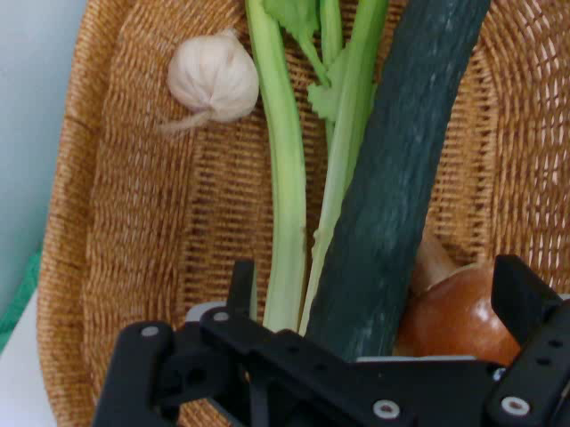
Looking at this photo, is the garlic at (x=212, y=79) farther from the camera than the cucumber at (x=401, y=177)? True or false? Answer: true
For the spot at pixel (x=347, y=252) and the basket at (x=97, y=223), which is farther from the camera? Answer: Of the spot at pixel (x=347, y=252) and the basket at (x=97, y=223), the one farther from the camera is the basket at (x=97, y=223).
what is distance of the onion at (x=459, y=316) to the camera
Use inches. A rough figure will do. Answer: The z-distance from the camera to the onion at (x=459, y=316) is 8 inches.
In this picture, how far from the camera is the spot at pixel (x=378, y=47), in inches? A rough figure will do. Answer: The spot at pixel (x=378, y=47) has a depth from the camera of 11 inches.
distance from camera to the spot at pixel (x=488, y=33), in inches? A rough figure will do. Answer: Measured from the camera, the spot at pixel (x=488, y=33) is 12 inches away.
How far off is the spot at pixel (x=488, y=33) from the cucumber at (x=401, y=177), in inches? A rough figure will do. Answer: The vector from the cucumber at (x=401, y=177) to the spot at pixel (x=488, y=33) has a length of 6 inches.
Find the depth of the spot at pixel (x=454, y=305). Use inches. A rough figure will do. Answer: The spot at pixel (x=454, y=305) sits 9 inches from the camera.
